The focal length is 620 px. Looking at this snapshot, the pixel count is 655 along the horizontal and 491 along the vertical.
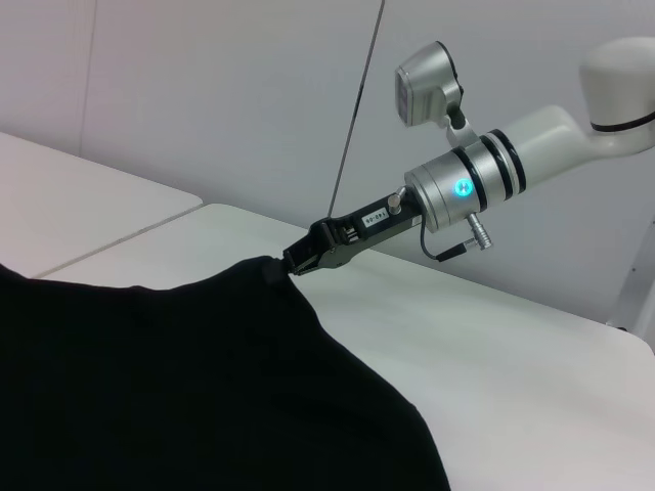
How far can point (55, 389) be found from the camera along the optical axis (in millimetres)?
398

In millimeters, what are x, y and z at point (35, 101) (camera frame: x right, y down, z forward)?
(-412, -214, 911)

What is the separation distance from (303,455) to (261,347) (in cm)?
12.2

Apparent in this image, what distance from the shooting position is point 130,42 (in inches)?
33.52

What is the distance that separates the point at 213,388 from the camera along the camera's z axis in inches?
17.12

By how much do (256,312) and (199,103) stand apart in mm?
423

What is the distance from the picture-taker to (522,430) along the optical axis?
49.6cm

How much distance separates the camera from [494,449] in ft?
1.515

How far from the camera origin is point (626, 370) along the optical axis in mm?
653

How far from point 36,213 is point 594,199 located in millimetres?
652

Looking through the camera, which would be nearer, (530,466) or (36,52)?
(530,466)

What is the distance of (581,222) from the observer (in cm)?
79.1

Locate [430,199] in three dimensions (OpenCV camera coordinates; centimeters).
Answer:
(8.9, -4.0, 50.9)

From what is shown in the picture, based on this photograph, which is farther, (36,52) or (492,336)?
(36,52)

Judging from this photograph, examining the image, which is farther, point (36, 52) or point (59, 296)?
point (36, 52)

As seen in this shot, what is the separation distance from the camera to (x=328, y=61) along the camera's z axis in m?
0.801

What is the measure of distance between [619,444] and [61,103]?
815mm

